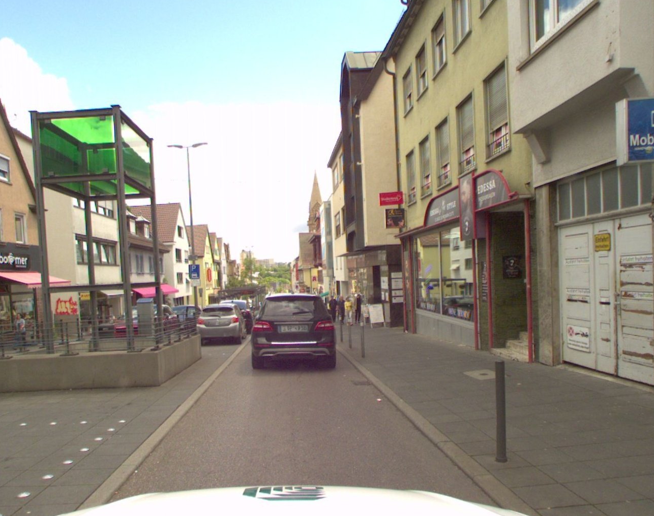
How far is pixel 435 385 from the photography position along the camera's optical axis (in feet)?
26.7

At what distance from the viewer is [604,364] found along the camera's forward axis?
25.8ft

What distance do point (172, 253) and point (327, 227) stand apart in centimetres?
1684

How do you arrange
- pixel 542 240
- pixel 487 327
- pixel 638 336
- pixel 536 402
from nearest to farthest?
pixel 536 402, pixel 638 336, pixel 542 240, pixel 487 327

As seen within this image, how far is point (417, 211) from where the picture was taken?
17174 mm

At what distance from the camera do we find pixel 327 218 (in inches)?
2038

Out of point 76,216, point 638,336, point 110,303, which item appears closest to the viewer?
point 638,336

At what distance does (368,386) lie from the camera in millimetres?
8579

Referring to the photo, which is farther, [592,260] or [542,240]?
[542,240]

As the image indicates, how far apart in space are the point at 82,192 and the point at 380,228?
44.3 ft

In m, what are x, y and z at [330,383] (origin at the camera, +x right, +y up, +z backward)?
(0.02, -2.28, -8.92)

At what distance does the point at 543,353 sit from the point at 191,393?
247 inches

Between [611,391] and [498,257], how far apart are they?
193 inches

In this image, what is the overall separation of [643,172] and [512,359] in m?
4.43

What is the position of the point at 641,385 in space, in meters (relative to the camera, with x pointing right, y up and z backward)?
(4.17, -1.72, -6.99)

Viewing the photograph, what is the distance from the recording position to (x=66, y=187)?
1088 cm

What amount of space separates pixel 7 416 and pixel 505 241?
10.1m

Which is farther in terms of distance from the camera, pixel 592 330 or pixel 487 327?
pixel 487 327

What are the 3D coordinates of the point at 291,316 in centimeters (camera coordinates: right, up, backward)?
(-82, -126, -1049)

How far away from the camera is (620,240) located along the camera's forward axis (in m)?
7.48

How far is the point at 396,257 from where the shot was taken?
879 inches

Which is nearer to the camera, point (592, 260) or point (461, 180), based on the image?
point (592, 260)

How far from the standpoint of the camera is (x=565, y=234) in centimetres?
882
